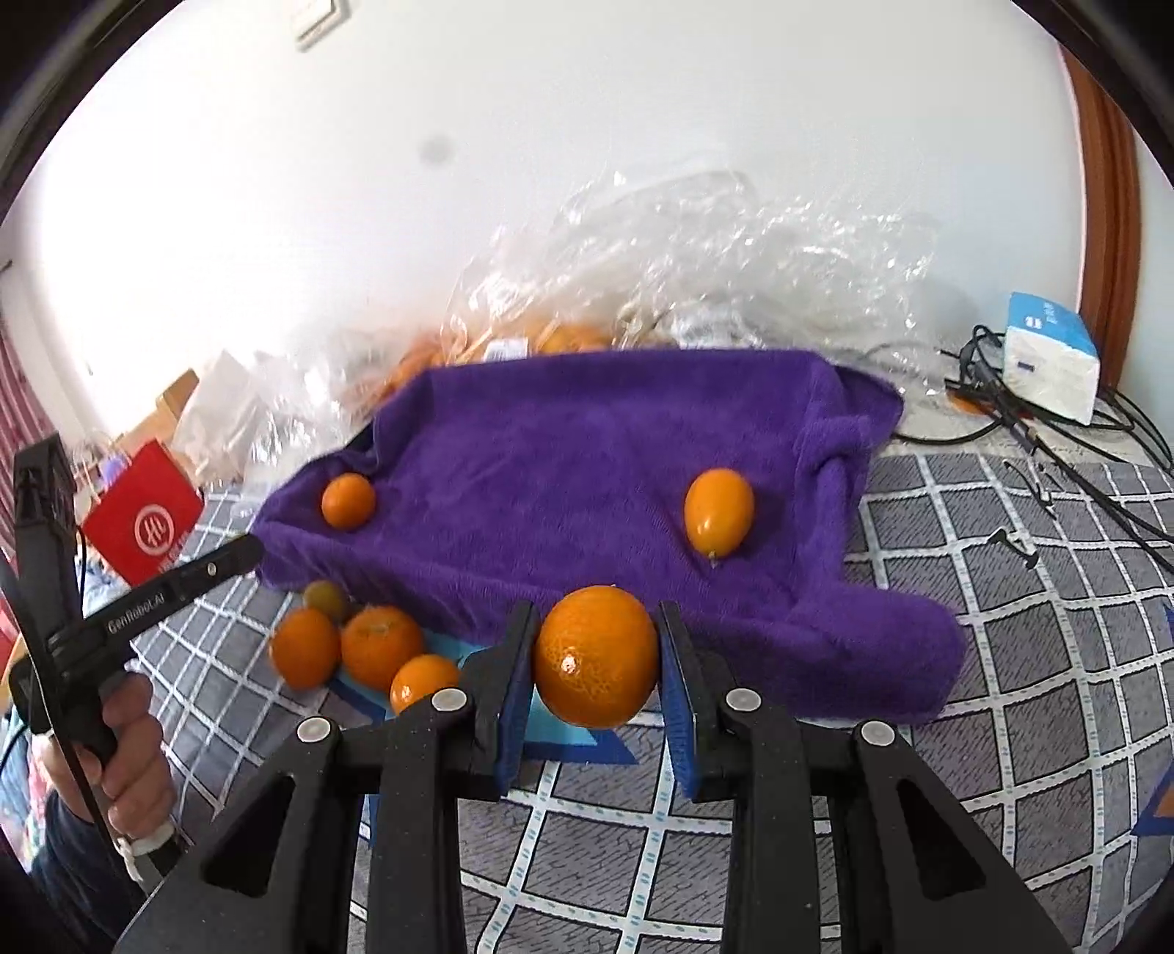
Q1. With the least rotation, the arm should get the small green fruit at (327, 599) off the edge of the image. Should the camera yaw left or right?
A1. right

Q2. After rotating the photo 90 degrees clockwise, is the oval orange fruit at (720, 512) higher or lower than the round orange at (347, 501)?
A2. lower

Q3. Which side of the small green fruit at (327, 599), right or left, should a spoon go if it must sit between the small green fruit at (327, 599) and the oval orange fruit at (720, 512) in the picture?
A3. right

